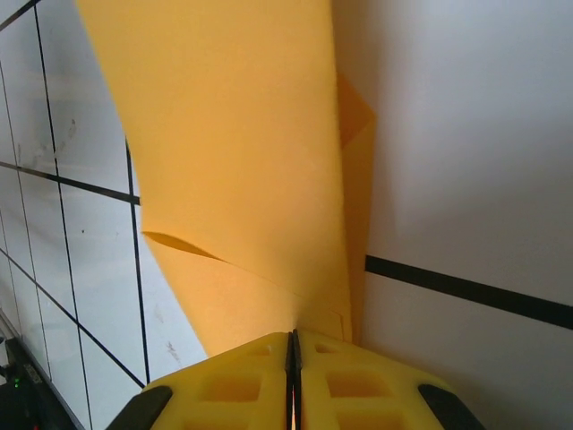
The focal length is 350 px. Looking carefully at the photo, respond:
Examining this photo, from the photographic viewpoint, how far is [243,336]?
10.9 cm

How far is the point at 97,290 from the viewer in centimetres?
20.7

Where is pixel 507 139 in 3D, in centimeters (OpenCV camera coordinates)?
(3.8, -1.4, 6.0)

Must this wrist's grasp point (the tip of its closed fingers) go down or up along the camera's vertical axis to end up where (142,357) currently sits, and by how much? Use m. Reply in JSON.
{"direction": "down", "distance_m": 0.036}

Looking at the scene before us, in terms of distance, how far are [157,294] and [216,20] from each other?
4.58 inches

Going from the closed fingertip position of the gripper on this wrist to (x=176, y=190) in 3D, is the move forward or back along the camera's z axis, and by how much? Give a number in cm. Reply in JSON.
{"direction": "forward", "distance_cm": 1.9}

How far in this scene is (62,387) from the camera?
0.309m

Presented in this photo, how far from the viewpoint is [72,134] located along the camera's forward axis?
7.57 inches

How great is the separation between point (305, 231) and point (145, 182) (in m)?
0.071

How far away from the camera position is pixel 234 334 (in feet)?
0.368

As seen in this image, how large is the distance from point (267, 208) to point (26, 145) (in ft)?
0.847

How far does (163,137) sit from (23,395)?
0.381m

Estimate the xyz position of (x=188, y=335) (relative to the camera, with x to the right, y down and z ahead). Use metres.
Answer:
(-0.040, 0.047, 0.143)

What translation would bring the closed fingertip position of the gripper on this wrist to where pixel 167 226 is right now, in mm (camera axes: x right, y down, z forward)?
(-43, -32, 29)

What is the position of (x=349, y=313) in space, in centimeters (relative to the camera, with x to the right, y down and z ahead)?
(1.5, 2.2, 8.2)

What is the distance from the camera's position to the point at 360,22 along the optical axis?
7.4 cm

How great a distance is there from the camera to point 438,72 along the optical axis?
0.065m

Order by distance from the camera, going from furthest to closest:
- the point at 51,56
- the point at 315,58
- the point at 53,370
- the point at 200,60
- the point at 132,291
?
1. the point at 53,370
2. the point at 51,56
3. the point at 132,291
4. the point at 200,60
5. the point at 315,58

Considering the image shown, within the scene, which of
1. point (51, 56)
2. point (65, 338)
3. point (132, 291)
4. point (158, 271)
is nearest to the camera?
point (158, 271)

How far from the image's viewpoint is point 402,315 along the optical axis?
7.9 centimetres

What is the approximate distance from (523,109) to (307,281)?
5.5 cm

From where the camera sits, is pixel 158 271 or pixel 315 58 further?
pixel 158 271

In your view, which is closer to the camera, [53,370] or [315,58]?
[315,58]

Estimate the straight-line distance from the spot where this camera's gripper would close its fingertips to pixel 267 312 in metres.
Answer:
0.012

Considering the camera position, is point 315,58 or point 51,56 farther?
point 51,56

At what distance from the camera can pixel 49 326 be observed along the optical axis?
0.302m
